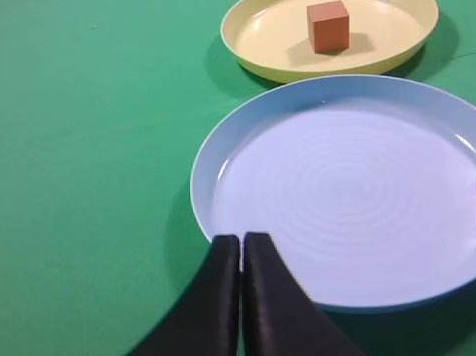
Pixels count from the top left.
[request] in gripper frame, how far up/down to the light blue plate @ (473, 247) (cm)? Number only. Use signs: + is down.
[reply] 7.8
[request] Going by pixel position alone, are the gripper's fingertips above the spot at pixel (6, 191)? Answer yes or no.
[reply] No
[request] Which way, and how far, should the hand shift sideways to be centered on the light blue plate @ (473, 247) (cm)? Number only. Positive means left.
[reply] -12.8
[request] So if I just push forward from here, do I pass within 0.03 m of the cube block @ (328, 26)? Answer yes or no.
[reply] No
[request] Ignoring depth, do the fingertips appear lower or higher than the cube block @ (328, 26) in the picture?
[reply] Lower
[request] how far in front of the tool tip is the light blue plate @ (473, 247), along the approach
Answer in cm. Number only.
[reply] 13.1
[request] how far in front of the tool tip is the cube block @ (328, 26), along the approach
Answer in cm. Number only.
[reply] 34.5
